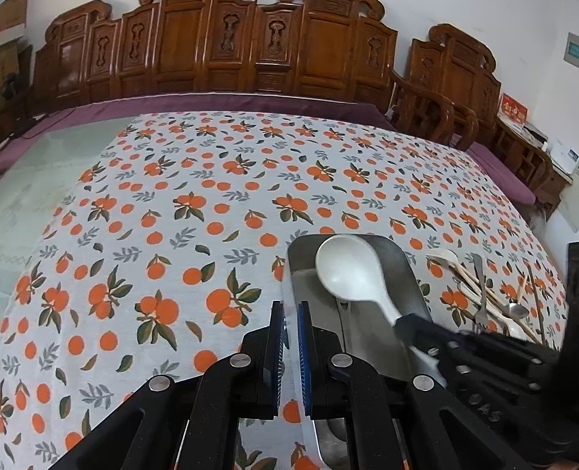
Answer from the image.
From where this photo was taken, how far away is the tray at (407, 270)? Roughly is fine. Depth: 25 centimetres.
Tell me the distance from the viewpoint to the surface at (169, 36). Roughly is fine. It's about 90 centimetres away.
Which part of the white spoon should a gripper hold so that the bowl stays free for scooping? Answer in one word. Handle
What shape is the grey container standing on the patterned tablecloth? It is a long rectangle with rounded corners.
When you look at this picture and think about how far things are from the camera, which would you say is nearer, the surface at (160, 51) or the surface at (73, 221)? The surface at (73, 221) is closest.
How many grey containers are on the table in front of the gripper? There is one grey container.
